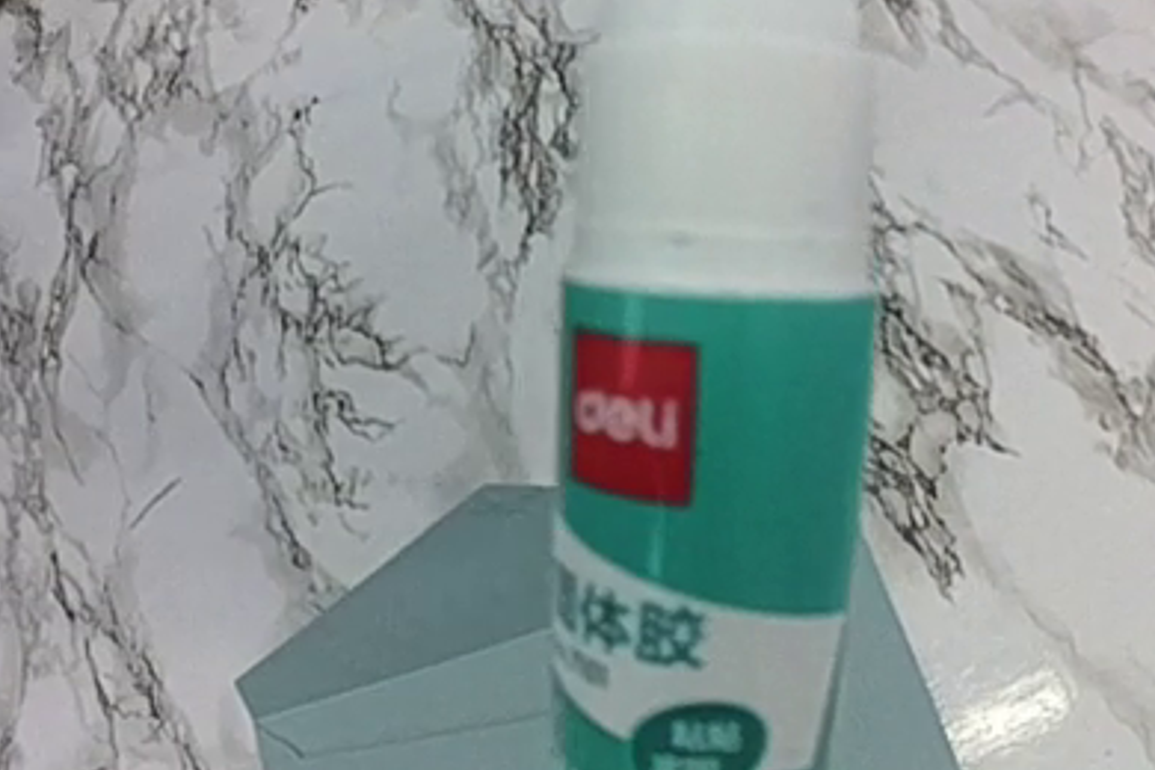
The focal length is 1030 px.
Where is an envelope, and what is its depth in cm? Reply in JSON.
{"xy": [401, 718], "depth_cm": 31.8}
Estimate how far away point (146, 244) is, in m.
0.42
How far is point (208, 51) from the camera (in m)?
0.47
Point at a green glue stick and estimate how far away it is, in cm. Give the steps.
Location: (715, 288)
Edges: (562, 504), (858, 515)
Apparent size = √((858 − 562)² + (515 − 504)²) = 296 px
True size ≈ 1.7 cm
Depth = focal length × true size / apparent size = 1030 × 1.7 / 296 = 5.9 cm
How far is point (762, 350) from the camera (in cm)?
5.4
